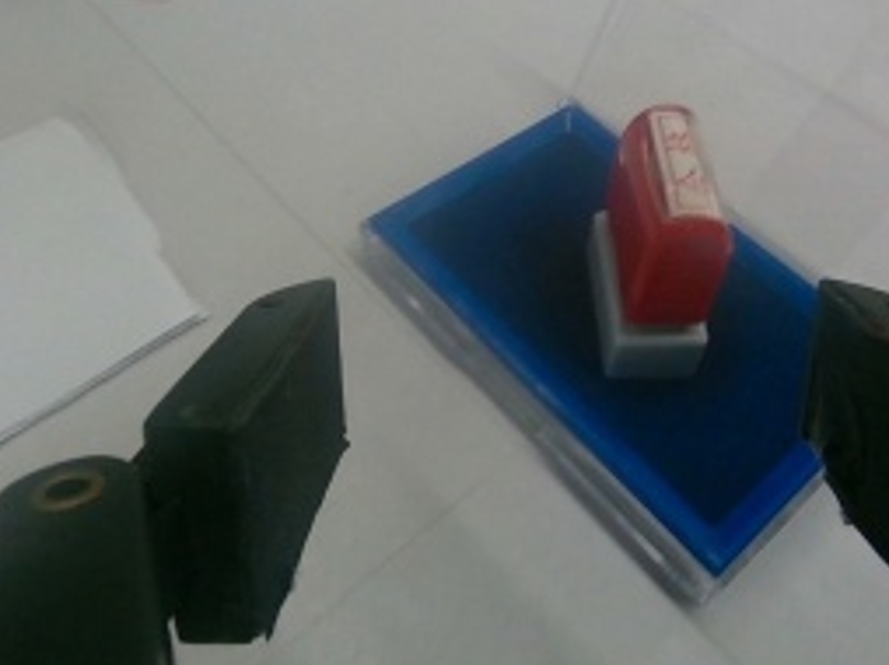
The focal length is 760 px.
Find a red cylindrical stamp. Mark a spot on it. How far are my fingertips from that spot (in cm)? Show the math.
Where the fingertips would meet: at (566, 333), depth ≈ 11.2 cm
Red cylindrical stamp: at (670, 229), depth ≈ 15.9 cm
Forward = object depth - fingertip depth = 15.9 - 11.2 = 4.7 cm
Right of the fingertips ≈ 2.5 cm
Down from the fingertips ≈ -1.9 cm
Straight-line distance = sqrt(forward^2 + right^2 + down^2) = sqrt(4.7^2 + 2.5^2 + (-1.9)^2) = 5.7 cm
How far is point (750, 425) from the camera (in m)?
0.189
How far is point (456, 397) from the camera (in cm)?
20.7
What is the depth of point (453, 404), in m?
0.206
